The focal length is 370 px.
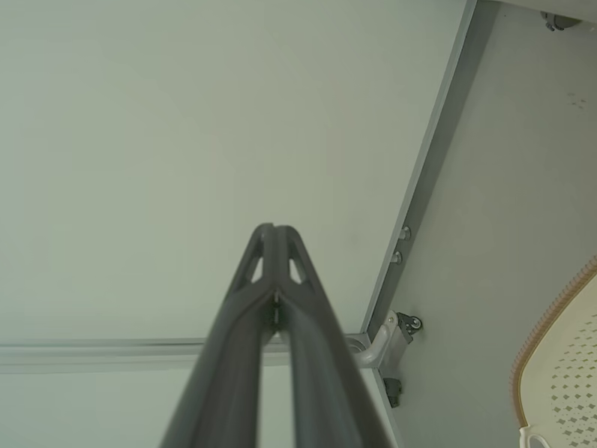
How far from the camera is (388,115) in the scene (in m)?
0.777

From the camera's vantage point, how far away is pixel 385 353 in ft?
3.547

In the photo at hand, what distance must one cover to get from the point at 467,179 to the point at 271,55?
0.476 metres

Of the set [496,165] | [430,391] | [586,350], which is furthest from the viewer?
[430,391]

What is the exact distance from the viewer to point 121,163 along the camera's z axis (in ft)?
2.429

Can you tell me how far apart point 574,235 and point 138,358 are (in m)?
0.992

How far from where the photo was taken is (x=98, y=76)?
2.091 ft

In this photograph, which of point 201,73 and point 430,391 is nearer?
point 201,73

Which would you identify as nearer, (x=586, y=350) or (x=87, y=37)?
(x=586, y=350)

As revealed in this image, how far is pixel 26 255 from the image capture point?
83.0 centimetres

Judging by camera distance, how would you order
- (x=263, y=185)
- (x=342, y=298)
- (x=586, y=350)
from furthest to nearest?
(x=342, y=298) → (x=263, y=185) → (x=586, y=350)

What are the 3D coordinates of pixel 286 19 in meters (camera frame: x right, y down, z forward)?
(-0.020, -0.366, 0.637)

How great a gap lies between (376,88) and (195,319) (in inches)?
30.23

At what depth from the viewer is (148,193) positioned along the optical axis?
2.599ft

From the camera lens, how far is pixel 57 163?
0.715 metres

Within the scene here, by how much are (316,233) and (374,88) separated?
36.7 centimetres

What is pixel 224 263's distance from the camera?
0.939 metres

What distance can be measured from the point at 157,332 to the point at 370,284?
24.66 inches

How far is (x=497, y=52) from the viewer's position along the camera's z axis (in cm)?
70.1

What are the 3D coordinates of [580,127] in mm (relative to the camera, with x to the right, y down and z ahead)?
(404, -138, 550)

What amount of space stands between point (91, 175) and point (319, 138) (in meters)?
0.495

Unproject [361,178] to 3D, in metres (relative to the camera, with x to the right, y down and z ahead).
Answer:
(0.143, -0.104, 0.857)
